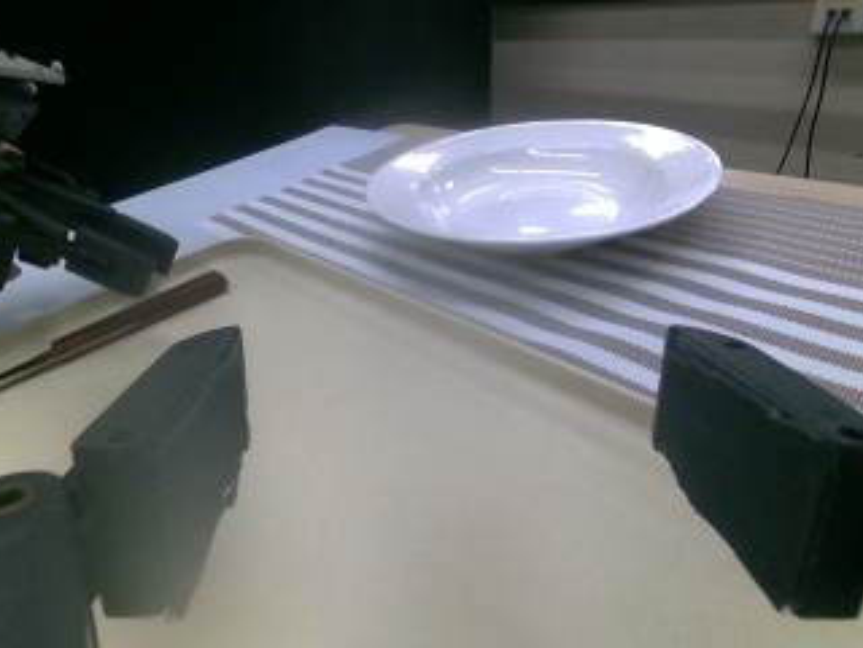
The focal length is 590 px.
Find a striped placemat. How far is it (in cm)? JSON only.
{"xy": [834, 282], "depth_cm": 28.1}
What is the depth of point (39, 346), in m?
0.318
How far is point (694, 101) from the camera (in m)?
1.375
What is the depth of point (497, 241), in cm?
28.5
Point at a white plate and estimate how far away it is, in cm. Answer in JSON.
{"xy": [535, 184], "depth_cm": 41.5}
